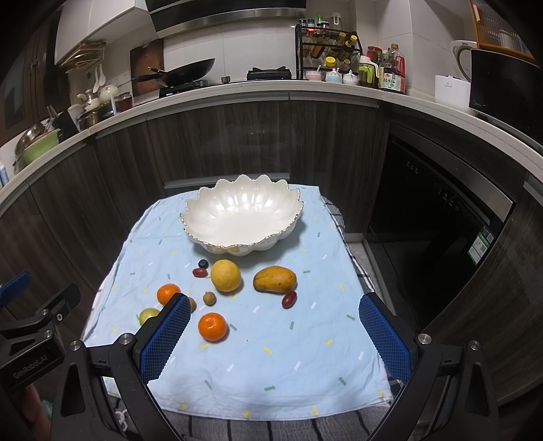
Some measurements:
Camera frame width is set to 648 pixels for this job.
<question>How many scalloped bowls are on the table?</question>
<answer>There is one scalloped bowl on the table.</answer>
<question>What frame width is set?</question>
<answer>648 pixels</answer>
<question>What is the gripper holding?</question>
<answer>Nothing</answer>
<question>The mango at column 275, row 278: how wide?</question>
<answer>0.049 m</answer>
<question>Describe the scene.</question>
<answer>A table in a kitchen is covered with a pale blue cloth, with an empty white scalloped bowl and scattered fruit on it. Dark wood-grain cabinets and a curved counter with cookware and bottles surround the table. Black gripper fingers with blue pads reach in from the lower edge.</answer>
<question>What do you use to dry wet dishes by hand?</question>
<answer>A dish towel</answer>
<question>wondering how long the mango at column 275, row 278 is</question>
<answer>0.075 m</answer>
